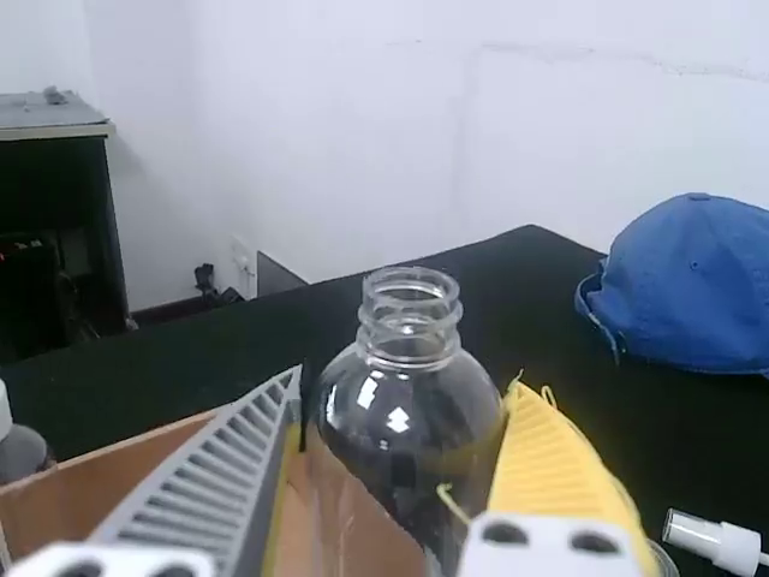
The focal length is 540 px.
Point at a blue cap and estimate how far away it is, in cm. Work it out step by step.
Position in the image: (689, 285)
Edge pixels: (669, 365), (681, 195)
Size in the image = √((681 − 669)² + (365 − 195)²) = 170 px
Physical size ≈ 13.6 cm
Distance = focal length × physical size ÷ size in the image = 540 × 13.6 ÷ 170 = 43.2 cm
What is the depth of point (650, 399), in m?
0.405
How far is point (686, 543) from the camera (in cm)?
26.9
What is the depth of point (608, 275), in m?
0.449
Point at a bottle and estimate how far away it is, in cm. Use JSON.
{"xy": [407, 410], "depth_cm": 10.6}
